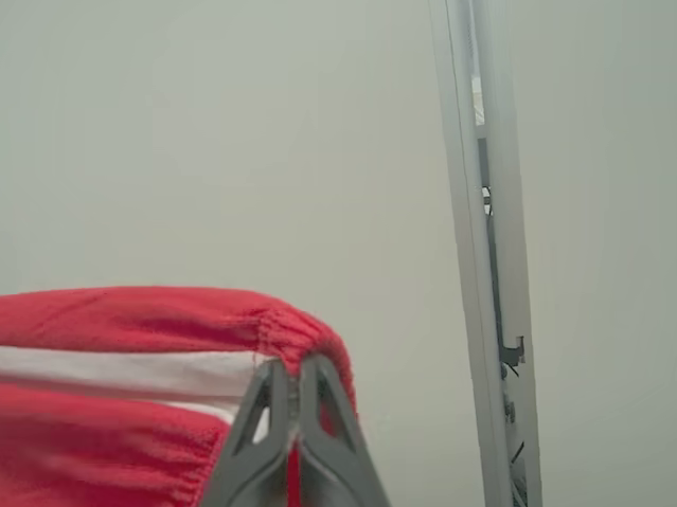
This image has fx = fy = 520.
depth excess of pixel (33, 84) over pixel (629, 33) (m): 0.264
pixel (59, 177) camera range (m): 0.850
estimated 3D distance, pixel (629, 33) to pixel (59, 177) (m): 0.811
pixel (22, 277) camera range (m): 0.876
